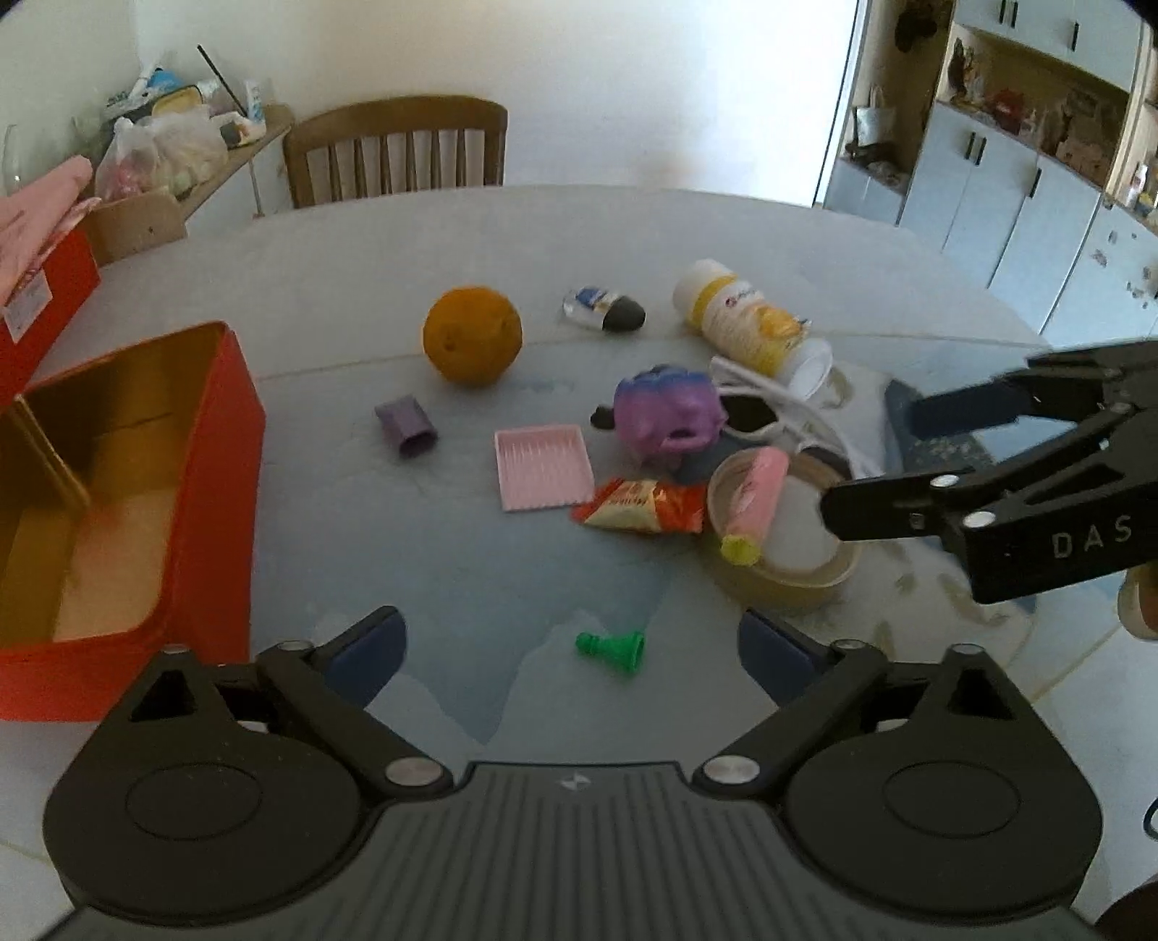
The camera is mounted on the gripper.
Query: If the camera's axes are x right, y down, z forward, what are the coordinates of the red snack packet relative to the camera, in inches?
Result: [0.8, 0.4, 9.0]
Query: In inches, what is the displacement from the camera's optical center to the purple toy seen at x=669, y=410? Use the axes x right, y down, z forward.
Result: [1.6, -1.2, 9.1]
